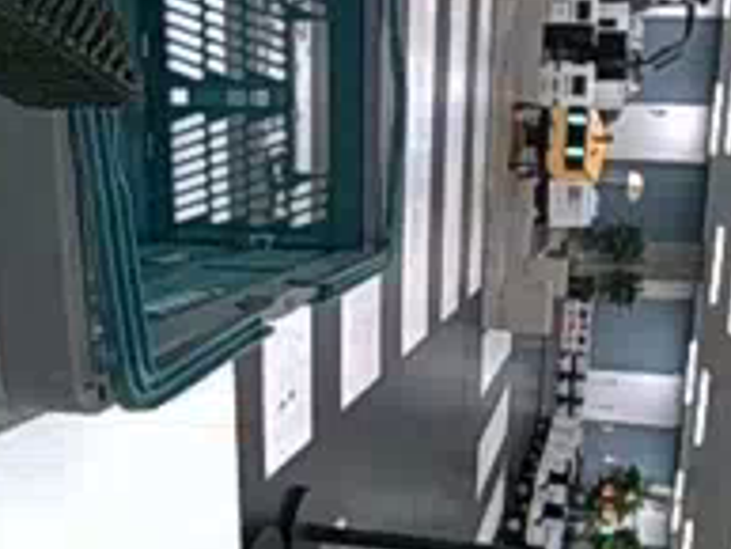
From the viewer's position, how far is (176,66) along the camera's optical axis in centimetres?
53.2

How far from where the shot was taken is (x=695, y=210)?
11047 millimetres

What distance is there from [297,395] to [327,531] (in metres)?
0.499

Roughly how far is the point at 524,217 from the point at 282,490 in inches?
221.48

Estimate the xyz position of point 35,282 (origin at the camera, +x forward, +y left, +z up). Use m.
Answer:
(0.228, 0.087, -0.003)

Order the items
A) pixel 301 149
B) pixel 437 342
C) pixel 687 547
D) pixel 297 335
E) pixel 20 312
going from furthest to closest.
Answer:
pixel 687 547
pixel 437 342
pixel 297 335
pixel 301 149
pixel 20 312

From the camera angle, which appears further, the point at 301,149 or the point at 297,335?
the point at 297,335

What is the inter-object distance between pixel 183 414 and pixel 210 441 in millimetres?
51

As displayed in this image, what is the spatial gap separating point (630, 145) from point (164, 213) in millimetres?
11810

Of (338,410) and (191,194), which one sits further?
(338,410)

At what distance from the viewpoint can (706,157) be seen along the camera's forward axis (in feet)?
35.994

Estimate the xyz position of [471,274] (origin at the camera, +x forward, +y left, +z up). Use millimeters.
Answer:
(6013, -788, -8)

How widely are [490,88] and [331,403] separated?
11.828ft

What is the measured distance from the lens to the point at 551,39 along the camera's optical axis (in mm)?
8710

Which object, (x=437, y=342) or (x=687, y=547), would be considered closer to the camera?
(x=437, y=342)

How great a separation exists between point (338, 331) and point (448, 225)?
203.8 centimetres

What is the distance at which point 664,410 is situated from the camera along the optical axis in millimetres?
11108

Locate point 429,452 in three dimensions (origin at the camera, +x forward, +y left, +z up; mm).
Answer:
(4972, -401, -1099)

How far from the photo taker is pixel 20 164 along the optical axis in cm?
22.5

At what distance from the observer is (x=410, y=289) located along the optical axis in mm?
4309

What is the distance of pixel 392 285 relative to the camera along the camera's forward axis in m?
3.926

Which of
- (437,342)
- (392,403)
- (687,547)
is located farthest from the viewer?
(687,547)

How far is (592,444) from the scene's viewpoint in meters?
11.497
